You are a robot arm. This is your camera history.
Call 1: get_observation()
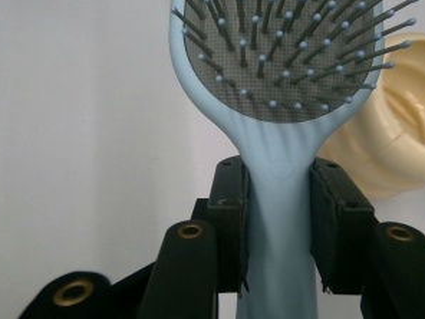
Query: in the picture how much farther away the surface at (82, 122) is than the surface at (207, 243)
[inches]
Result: ~7.9 in
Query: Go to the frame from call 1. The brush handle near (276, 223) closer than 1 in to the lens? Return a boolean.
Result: false
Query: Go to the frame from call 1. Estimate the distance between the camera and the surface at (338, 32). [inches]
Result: ~3.2 in
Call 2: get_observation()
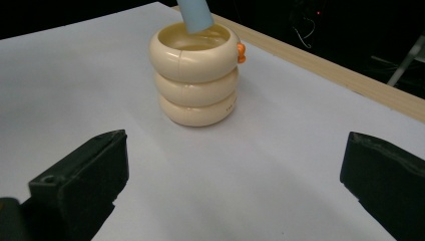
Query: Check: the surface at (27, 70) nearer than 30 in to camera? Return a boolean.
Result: true
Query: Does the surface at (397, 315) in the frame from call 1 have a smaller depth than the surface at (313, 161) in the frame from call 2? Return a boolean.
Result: true
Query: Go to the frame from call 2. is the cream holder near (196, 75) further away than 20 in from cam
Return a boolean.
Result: false
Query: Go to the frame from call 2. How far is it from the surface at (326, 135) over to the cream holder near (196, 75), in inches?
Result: ~6.8 in
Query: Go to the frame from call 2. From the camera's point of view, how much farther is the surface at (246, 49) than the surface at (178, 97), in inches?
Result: ~6.9 in
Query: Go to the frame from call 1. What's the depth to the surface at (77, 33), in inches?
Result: ~11.3 in
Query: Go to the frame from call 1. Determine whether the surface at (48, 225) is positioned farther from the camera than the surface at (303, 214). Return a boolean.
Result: true
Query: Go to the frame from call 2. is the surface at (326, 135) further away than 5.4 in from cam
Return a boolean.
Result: true
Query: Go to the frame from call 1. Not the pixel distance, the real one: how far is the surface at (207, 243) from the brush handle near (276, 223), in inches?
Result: ~1.1 in
